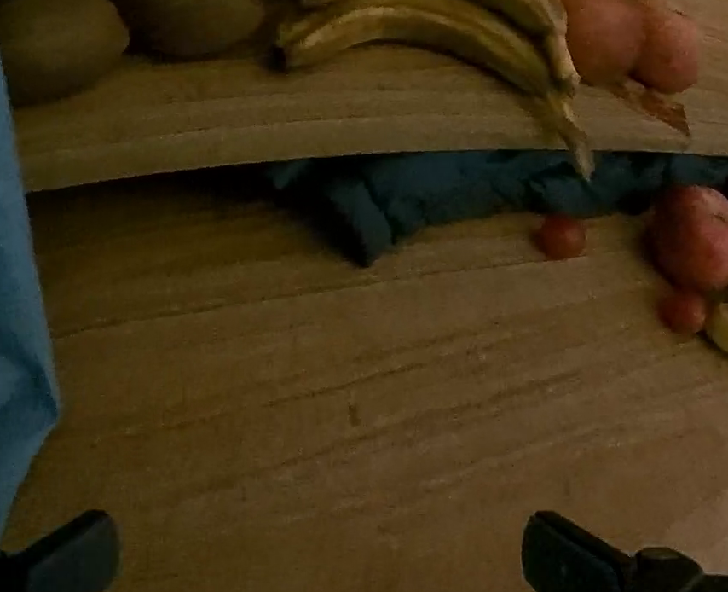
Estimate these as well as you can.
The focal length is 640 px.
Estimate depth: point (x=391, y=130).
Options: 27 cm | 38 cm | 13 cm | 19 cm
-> 27 cm
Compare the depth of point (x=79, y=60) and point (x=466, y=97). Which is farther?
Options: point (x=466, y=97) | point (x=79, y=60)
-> point (x=466, y=97)
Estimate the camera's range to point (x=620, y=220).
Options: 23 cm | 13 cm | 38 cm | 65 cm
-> 38 cm
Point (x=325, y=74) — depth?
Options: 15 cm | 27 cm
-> 27 cm
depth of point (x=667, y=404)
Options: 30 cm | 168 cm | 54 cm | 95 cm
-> 30 cm
